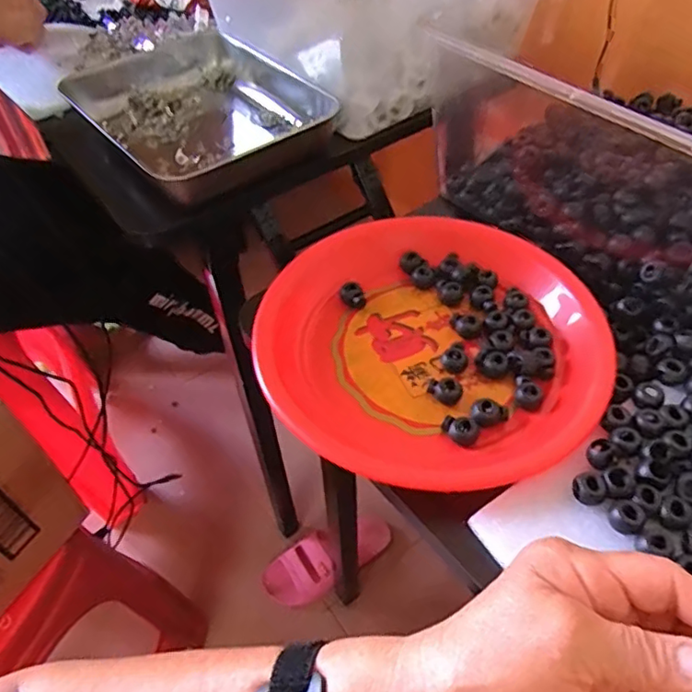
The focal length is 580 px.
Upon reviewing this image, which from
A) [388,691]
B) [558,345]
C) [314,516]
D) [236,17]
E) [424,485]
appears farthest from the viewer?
[314,516]

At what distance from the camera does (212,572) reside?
3.450 feet

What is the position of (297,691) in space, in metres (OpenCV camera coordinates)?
(-0.021, 0.151, 0.255)

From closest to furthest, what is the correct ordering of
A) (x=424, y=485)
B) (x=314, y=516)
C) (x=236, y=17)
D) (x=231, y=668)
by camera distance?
(x=231, y=668) < (x=424, y=485) < (x=236, y=17) < (x=314, y=516)

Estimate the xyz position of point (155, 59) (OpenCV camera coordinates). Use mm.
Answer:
(-215, -325, 661)

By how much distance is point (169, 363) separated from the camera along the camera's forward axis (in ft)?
4.529

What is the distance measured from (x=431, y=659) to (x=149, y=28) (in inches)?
31.83

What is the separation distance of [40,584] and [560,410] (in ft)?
1.857

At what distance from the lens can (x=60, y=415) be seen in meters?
0.823

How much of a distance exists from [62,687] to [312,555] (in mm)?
749

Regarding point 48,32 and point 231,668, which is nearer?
point 231,668

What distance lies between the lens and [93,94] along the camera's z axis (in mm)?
628

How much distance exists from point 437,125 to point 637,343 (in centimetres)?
34.6

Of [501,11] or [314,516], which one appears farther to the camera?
[314,516]

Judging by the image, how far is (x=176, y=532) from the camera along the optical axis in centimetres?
105.8

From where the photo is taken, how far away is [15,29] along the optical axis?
647mm

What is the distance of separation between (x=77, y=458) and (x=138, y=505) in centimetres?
22.6

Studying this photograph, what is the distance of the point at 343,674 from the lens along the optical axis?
0.255 m

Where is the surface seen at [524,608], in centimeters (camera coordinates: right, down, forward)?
(7.1, 10.5, 23.2)

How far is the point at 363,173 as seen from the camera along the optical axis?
76.2 centimetres

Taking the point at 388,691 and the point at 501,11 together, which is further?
the point at 501,11

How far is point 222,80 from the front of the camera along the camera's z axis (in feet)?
2.259

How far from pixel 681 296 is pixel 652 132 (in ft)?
0.401
